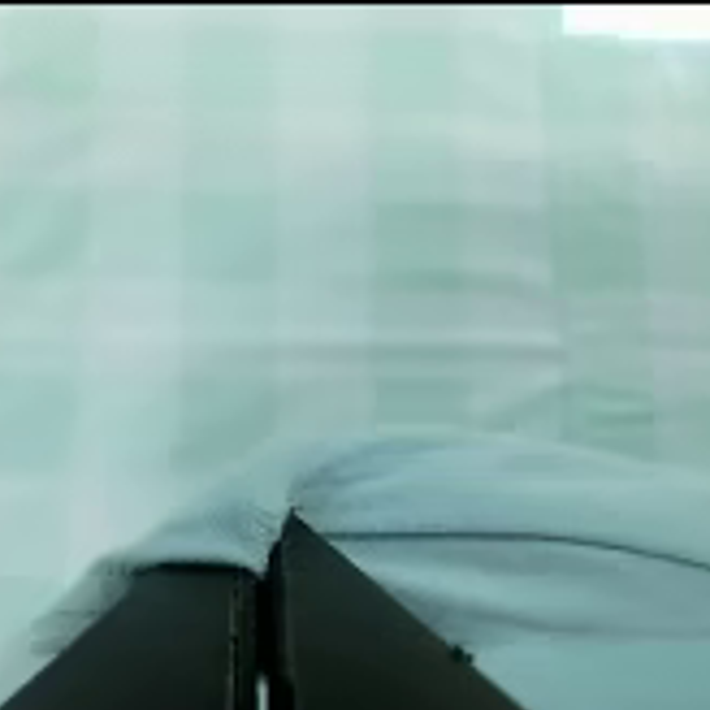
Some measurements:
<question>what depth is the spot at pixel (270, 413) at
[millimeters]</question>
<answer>403mm.</answer>
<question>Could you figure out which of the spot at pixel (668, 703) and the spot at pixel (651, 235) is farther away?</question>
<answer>The spot at pixel (651, 235).</answer>
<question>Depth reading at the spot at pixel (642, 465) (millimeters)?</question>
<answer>412mm.</answer>
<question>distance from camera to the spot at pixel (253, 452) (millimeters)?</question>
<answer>399mm.</answer>
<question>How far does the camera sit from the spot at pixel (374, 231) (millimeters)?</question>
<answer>430mm.</answer>
